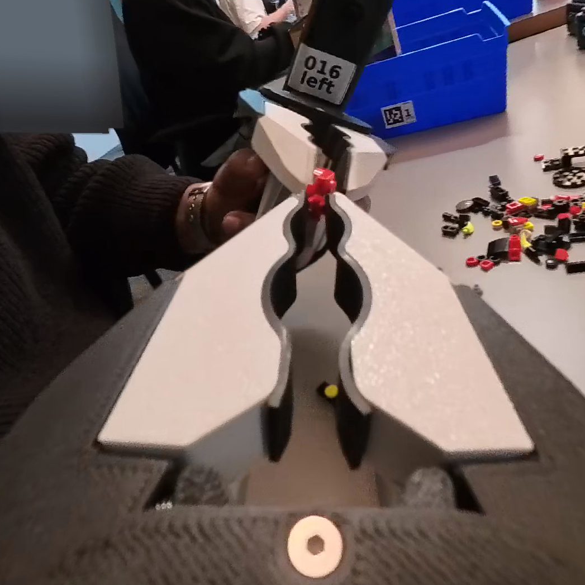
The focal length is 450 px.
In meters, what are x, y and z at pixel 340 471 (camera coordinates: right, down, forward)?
(0.027, 0.091, 0.249)

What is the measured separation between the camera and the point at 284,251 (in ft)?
0.340

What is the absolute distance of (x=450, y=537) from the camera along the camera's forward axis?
0.054 metres

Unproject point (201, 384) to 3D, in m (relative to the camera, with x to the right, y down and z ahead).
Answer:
(-0.014, 0.014, 0.076)

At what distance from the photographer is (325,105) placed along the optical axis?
286 millimetres

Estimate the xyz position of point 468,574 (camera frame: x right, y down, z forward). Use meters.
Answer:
(0.019, 0.029, 0.051)

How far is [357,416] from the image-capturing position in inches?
2.91

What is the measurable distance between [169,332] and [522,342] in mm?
64

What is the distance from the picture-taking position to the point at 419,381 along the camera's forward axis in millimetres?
75

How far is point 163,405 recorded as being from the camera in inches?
2.90

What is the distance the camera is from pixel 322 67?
0.274 meters

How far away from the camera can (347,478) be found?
24.5cm

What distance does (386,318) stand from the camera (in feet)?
0.282

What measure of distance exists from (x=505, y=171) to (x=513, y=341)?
1.315 feet
